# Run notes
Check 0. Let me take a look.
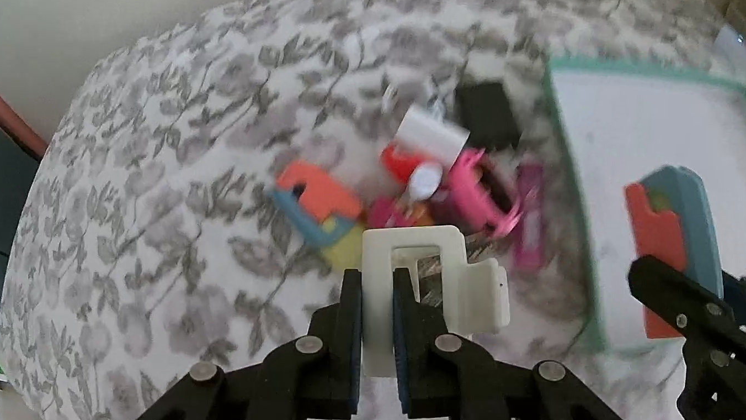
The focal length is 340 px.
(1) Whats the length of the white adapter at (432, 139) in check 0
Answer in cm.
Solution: 4.2
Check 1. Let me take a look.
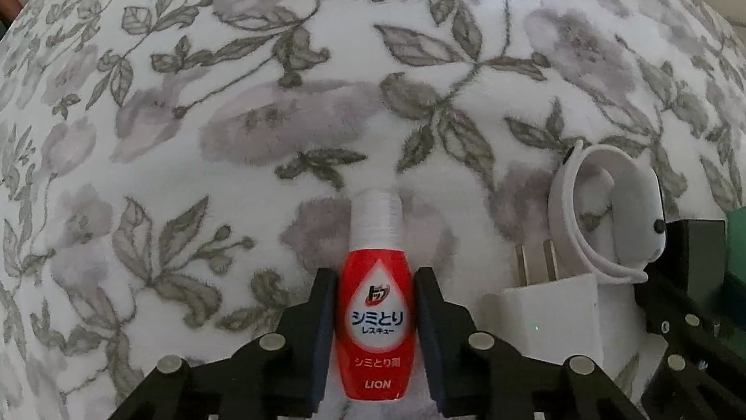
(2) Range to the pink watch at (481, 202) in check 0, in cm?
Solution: 19.7
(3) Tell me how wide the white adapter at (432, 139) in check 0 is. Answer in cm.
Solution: 2.7
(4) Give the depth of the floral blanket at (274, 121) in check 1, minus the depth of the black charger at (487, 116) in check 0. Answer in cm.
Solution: -10.4
